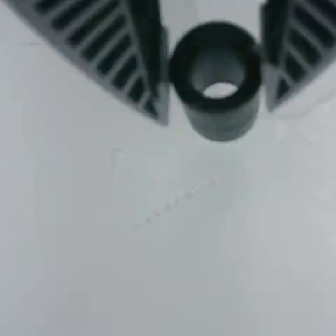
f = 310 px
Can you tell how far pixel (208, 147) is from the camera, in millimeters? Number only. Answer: 196
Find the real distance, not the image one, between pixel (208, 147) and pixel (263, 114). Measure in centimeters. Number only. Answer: 4
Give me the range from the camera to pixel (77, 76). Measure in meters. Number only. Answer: 0.22
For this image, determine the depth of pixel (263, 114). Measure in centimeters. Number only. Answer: 19
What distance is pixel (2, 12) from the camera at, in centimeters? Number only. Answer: 23
